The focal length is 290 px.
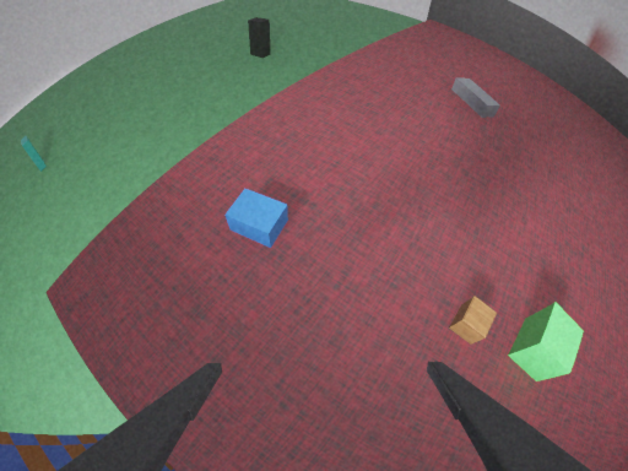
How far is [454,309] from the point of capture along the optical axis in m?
0.223

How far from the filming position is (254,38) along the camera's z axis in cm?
205.9

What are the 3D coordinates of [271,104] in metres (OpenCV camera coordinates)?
(-0.057, -0.176, 0.362)

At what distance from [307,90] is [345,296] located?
0.306 meters

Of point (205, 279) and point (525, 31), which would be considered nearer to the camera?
point (205, 279)

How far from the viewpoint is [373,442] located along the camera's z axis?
167 mm

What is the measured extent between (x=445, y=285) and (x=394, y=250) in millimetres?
56

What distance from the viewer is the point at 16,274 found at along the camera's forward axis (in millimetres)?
1030

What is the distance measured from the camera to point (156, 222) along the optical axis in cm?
25.6

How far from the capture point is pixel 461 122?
1.218ft

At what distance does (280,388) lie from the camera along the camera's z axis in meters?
0.187

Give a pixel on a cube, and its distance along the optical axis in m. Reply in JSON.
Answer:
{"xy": [472, 320], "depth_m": 0.192}

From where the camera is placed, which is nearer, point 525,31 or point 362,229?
point 362,229

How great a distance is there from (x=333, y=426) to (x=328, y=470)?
3.4 cm

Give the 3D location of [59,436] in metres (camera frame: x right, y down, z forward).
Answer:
(-0.449, 0.353, 0.281)

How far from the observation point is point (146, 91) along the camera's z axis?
75.64 inches

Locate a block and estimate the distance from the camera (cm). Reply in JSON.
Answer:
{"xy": [258, 217], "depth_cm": 23.5}

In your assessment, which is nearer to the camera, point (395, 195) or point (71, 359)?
point (395, 195)

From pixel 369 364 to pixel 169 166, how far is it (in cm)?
158.6
